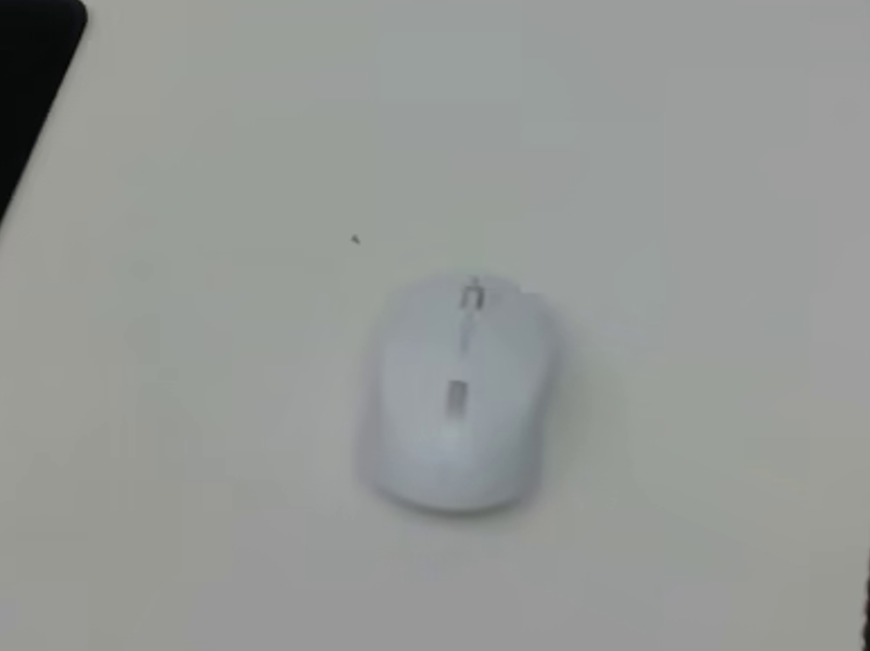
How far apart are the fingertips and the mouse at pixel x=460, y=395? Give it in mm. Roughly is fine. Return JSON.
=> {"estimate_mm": 287}
